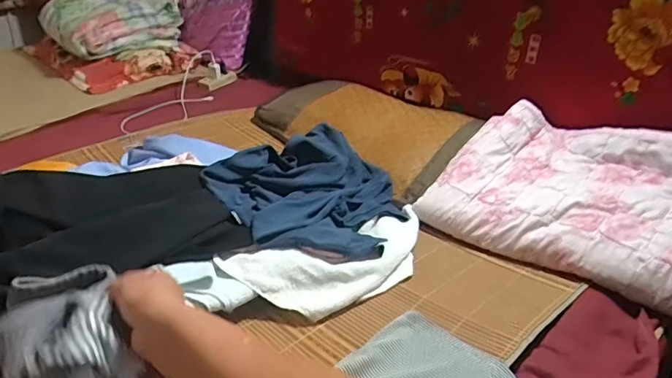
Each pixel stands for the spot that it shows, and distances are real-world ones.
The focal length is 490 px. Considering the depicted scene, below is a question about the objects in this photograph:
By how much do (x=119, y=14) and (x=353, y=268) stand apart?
52.90 inches

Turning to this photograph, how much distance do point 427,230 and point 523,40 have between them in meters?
0.477

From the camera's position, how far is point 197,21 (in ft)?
5.775

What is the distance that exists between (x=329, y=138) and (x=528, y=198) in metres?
0.430

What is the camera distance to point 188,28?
1.789 m

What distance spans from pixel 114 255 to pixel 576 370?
0.600 meters

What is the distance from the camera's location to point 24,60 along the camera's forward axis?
6.193ft

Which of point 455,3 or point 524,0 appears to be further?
point 455,3

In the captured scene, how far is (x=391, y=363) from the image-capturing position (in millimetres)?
600

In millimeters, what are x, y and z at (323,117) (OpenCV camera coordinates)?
(-29, -173, 1204)

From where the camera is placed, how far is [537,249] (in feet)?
2.467

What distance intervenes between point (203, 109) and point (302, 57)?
354mm

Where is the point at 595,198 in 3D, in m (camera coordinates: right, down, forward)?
(0.413, 0.015, 0.788)

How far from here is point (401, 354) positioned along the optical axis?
2.007 feet

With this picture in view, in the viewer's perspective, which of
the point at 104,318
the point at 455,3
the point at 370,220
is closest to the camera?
the point at 104,318

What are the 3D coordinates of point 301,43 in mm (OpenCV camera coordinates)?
(-106, -447, 1519)

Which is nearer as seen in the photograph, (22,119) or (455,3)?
(455,3)

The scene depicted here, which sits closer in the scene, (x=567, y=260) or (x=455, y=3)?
(x=567, y=260)

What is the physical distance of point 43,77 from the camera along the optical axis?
66.79 inches

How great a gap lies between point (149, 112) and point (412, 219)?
833 mm

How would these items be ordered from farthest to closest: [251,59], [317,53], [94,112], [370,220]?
[251,59]
[317,53]
[94,112]
[370,220]

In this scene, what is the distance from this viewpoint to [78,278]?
556 millimetres

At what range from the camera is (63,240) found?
640mm
